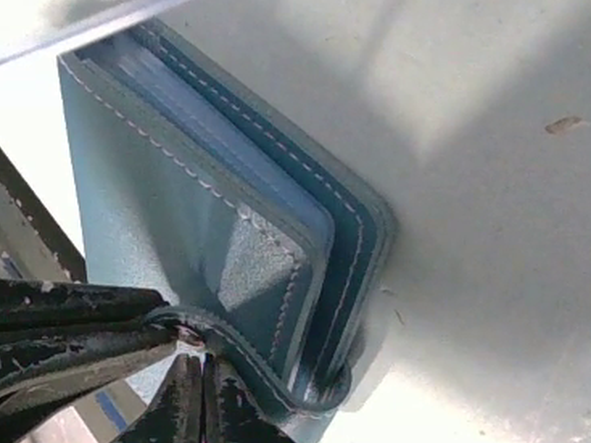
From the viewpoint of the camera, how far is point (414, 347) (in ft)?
0.39

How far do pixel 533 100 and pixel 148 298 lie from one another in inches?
3.18

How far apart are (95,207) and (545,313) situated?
92 mm

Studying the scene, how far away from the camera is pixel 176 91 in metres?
0.12

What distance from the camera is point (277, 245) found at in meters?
0.11

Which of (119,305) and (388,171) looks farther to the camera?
(119,305)

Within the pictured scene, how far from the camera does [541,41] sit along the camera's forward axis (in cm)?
8.0

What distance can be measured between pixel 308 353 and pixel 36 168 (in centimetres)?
14.3

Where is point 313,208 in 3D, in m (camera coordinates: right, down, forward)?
(0.002, -0.002, 0.109)

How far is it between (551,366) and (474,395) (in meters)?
0.02

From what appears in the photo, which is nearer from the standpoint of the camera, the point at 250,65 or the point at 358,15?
the point at 358,15

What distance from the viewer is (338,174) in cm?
11.0

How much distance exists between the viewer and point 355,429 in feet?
0.47

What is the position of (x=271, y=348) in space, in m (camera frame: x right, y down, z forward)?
(-0.004, 0.023, 0.122)

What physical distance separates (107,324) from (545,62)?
85 millimetres

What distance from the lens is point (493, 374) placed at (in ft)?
0.35

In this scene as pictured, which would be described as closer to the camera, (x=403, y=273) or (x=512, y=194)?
(x=512, y=194)

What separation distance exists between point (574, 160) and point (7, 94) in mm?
186

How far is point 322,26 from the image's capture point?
0.10 metres

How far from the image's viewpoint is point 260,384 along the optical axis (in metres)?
0.13

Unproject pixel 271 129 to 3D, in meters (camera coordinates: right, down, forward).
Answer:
(-0.004, -0.015, 0.115)
